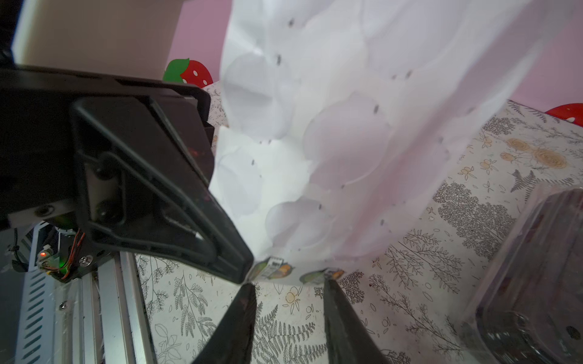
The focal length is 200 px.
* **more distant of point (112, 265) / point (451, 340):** point (112, 265)
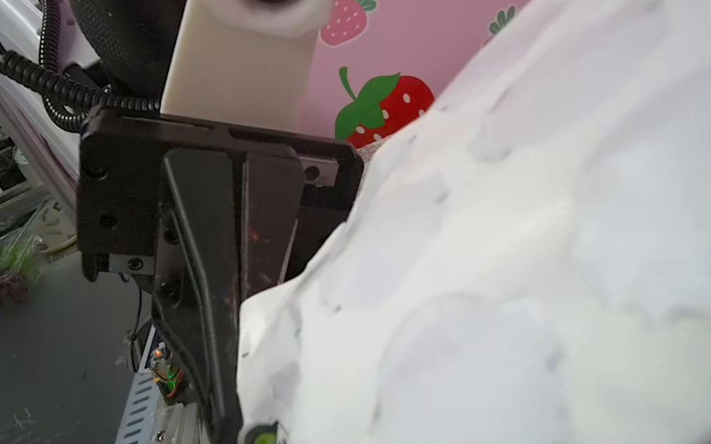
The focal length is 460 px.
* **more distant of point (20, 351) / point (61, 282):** point (61, 282)
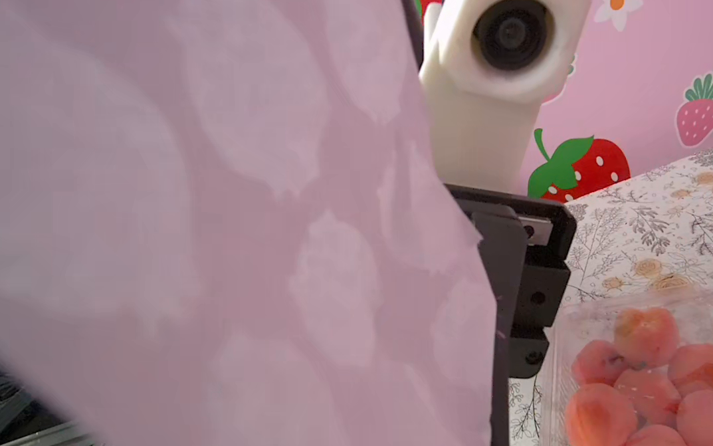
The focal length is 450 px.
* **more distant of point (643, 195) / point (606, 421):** point (643, 195)
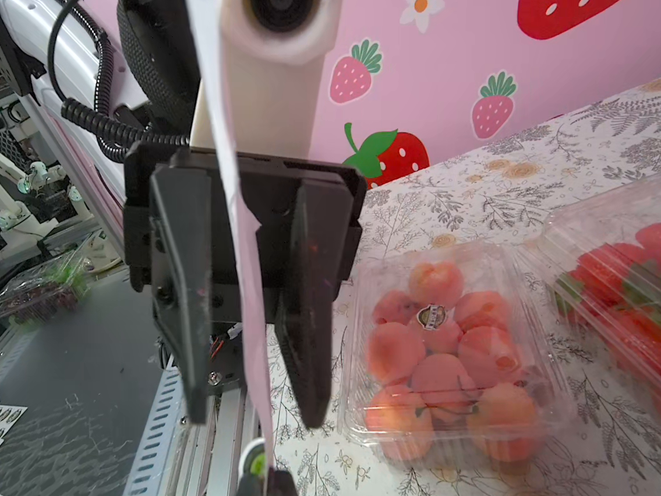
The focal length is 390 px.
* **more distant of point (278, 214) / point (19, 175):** point (19, 175)
